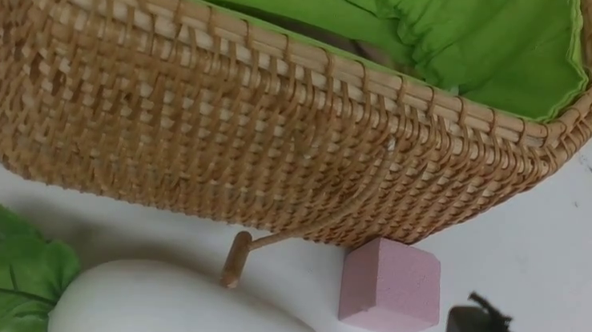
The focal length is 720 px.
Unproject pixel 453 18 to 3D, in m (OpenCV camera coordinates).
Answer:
(0.086, -0.081, 0.402)

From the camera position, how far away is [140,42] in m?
0.226

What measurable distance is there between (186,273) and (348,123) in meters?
0.090

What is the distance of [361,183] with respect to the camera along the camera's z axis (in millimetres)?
302

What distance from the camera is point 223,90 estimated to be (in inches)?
9.66

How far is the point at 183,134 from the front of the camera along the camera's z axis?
0.272m

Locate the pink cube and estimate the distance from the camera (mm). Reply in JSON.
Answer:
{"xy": [392, 286], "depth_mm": 343}

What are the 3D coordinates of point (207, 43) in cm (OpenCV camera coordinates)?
(-2.9, -3.9, 23.2)

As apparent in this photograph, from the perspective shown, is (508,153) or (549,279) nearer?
(508,153)

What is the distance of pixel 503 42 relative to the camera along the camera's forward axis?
38.0 cm

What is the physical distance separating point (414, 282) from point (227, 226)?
0.094m

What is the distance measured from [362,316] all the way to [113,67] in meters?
0.180

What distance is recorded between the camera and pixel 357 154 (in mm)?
281

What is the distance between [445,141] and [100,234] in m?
0.157

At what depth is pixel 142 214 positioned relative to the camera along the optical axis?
335 mm

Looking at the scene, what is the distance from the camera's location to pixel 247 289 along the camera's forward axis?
1.131ft

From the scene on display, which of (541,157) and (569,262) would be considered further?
(569,262)

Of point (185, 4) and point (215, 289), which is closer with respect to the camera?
point (185, 4)
